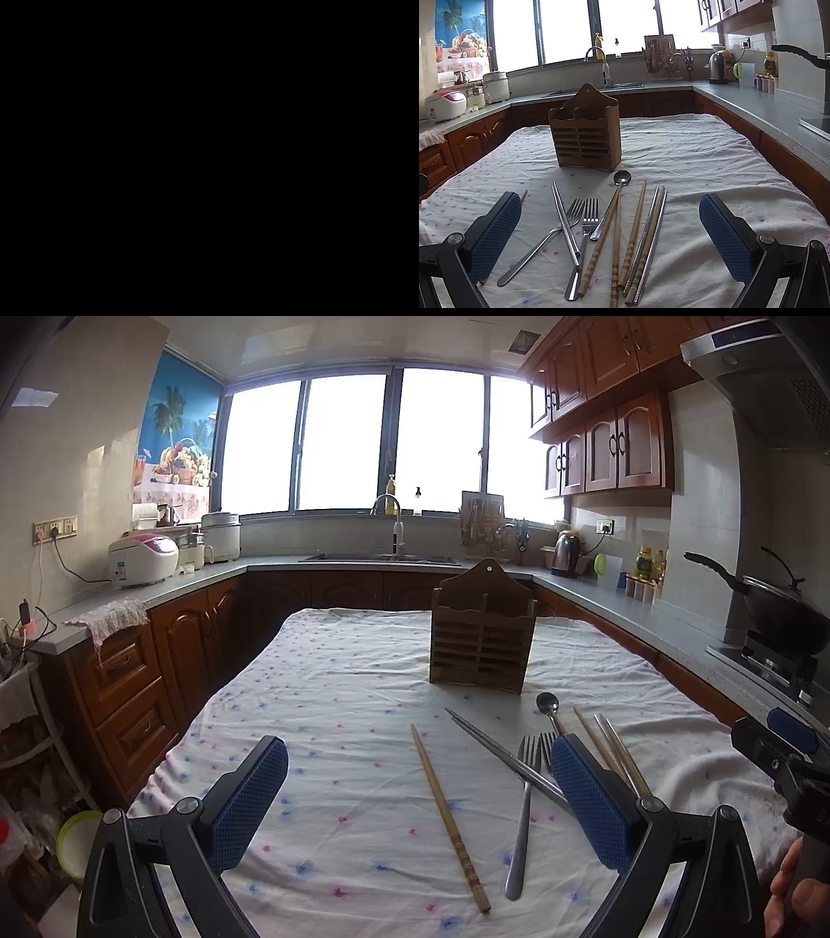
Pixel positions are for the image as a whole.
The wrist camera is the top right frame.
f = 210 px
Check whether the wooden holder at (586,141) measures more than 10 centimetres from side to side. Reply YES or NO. YES
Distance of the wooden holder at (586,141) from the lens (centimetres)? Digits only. 45.7
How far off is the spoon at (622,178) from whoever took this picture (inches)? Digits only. 15.7
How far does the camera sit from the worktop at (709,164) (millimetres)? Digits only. 420
